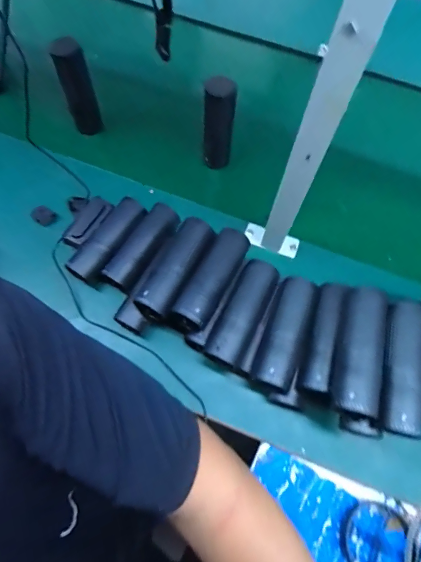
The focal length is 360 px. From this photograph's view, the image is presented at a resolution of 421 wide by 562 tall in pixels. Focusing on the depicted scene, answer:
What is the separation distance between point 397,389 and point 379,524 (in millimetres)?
232

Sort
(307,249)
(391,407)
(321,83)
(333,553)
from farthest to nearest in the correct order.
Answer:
(307,249), (333,553), (391,407), (321,83)

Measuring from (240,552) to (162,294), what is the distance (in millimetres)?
314

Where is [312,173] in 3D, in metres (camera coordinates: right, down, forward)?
(0.130, -0.136, 0.454)

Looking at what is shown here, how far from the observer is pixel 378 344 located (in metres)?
0.453

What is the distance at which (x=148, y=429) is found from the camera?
30.1 cm

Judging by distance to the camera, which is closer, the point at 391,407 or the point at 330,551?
the point at 391,407

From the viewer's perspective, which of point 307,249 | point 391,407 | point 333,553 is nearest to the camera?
point 391,407

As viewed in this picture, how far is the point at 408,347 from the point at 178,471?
0.325m

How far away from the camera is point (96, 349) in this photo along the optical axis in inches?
11.58

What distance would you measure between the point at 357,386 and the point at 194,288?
24.5 centimetres

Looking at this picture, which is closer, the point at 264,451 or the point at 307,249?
the point at 264,451

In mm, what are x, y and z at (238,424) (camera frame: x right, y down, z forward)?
(43, 219, 544)

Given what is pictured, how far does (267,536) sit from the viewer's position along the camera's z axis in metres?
0.298

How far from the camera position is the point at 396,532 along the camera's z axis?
506 mm

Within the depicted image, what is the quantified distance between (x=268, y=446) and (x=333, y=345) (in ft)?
0.626

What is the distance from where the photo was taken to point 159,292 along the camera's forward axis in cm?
51.1

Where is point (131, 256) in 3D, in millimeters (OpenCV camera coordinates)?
(-132, -41, 593)

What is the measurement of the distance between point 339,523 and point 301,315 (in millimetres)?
301

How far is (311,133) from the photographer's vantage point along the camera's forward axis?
0.396 metres

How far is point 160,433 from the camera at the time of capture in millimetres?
301

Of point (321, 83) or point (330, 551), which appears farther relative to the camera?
point (330, 551)

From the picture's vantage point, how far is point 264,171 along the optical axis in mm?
756
